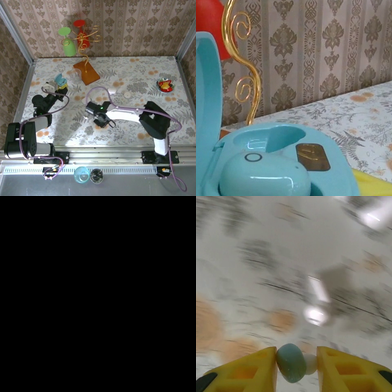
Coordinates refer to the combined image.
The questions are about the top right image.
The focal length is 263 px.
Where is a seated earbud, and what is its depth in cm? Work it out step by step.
Position in the image: (262, 184)
Opposite edges: (222, 169), (310, 193)
Size in the image = √((310 − 222)² + (193 − 169)²) = 91 px
True size ≈ 2.1 cm
Depth = focal length × true size / size in the image = 263 × 2.1 / 91 = 6.1 cm
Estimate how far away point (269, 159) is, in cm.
6.2
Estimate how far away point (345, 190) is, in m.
0.06
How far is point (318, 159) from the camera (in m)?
0.07
